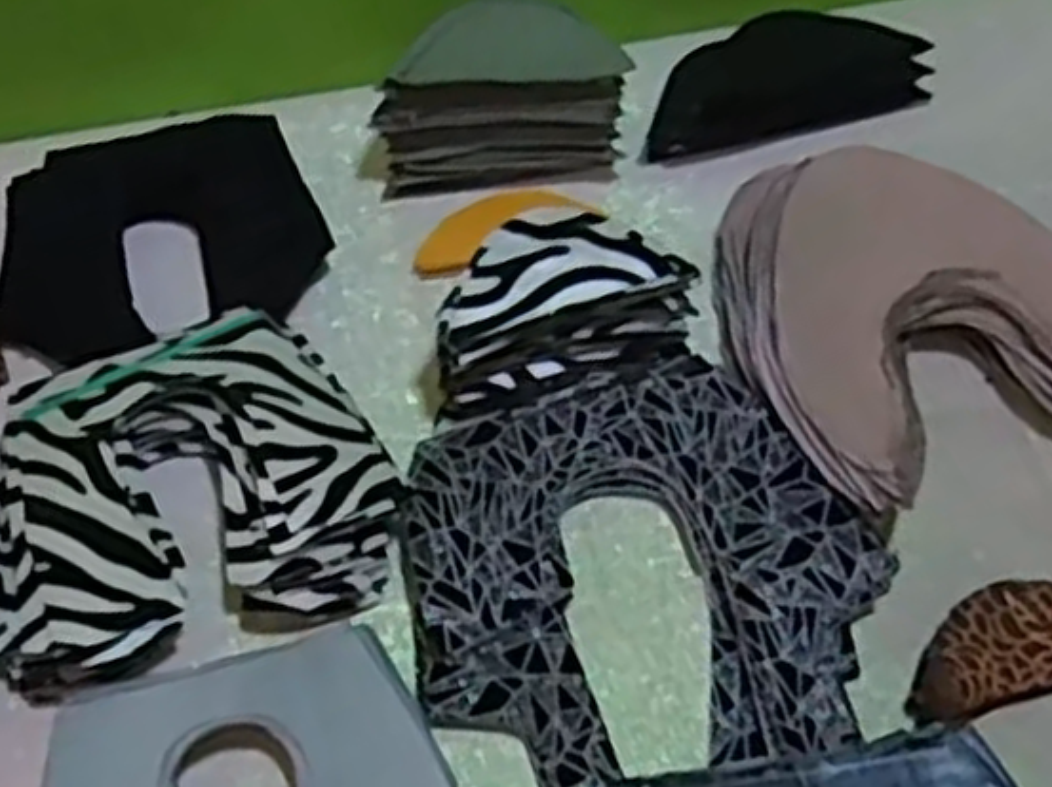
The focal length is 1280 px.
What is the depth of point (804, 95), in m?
0.699
